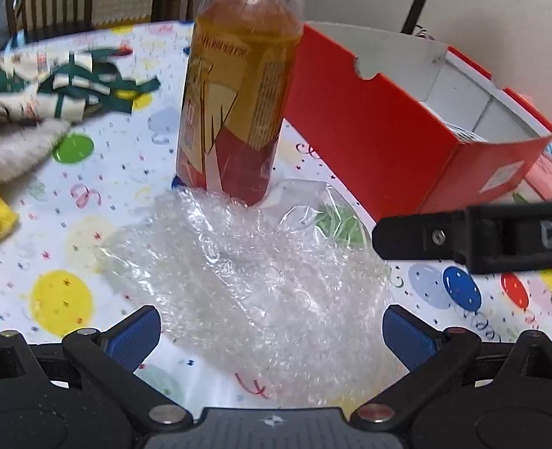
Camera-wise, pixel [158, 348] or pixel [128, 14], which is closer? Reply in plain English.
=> Closer: pixel [158, 348]
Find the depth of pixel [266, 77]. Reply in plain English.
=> Roughly 19.0 centimeters from the viewpoint.
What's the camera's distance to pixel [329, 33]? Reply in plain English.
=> I'd estimate 33.7 centimeters.
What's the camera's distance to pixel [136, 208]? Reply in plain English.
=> Depth: 25.2 centimeters.
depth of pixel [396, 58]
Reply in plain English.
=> I'd estimate 41.2 centimeters.
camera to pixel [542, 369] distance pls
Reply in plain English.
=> That's 6.8 centimeters.
